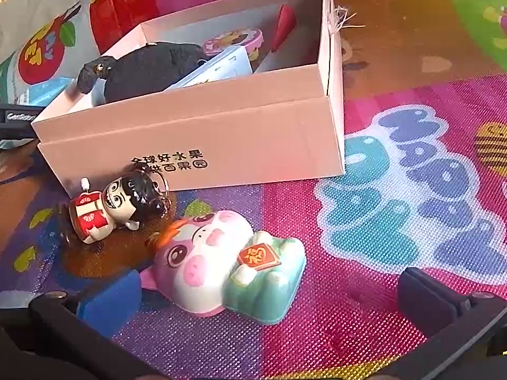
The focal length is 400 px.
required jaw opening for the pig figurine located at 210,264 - 4.3 cm
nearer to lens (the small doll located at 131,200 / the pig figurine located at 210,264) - the pig figurine
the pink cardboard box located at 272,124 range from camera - 19.8 cm
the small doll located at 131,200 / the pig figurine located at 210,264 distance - 8.8 cm
